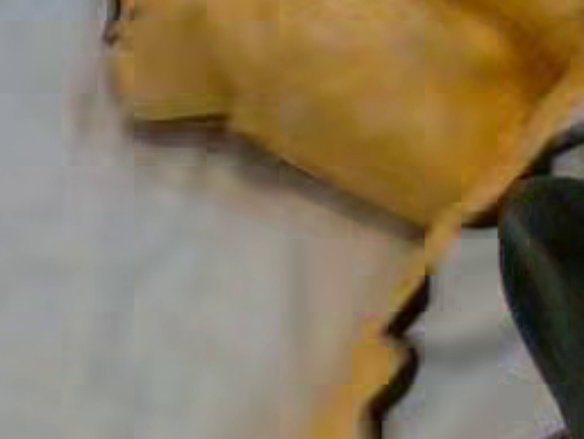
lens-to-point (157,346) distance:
0.271 meters
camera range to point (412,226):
0.319 meters
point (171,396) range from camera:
0.261 meters
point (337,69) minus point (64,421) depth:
0.055 meters
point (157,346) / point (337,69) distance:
0.105 meters
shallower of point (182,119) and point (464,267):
point (464,267)
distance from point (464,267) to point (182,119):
0.123 meters
